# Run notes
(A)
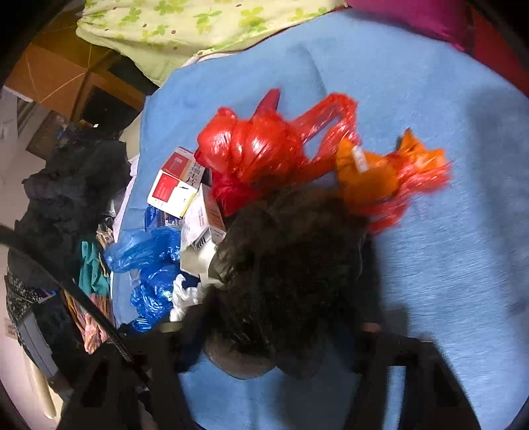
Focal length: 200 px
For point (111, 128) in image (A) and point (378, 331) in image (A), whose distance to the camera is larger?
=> It's point (111, 128) in image (A).
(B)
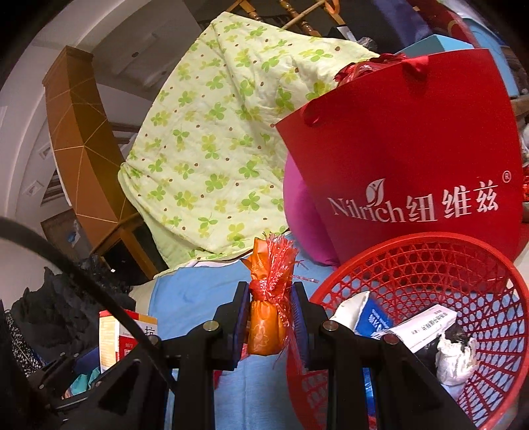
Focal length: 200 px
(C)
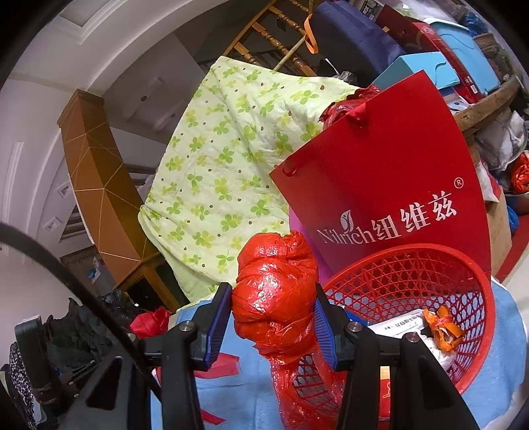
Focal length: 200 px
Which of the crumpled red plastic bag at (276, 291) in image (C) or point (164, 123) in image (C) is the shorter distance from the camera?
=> The crumpled red plastic bag at (276, 291) in image (C).
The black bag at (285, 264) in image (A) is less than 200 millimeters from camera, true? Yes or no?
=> yes
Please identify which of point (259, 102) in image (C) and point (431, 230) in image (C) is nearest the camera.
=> It looks like point (431, 230) in image (C) is nearer.
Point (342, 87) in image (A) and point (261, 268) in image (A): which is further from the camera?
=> The farther one is point (342, 87) in image (A).
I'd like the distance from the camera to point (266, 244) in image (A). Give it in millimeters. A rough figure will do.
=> 97 millimeters or so.
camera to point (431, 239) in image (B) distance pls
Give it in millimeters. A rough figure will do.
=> Close to 177 millimeters.
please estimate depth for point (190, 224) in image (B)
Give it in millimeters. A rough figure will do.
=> 987 millimeters, roughly.
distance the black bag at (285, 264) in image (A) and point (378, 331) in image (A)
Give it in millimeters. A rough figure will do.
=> It comes to 52 millimeters.
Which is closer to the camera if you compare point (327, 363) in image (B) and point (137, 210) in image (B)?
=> It looks like point (327, 363) in image (B) is nearer.
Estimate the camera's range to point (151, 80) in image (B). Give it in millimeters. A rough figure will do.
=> That's 2178 millimeters.
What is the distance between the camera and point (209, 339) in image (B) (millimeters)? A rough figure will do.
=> Somewhere near 69 millimeters.
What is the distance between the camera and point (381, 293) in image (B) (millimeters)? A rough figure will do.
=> I'd say 230 millimeters.
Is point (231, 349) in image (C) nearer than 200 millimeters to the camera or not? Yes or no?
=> no
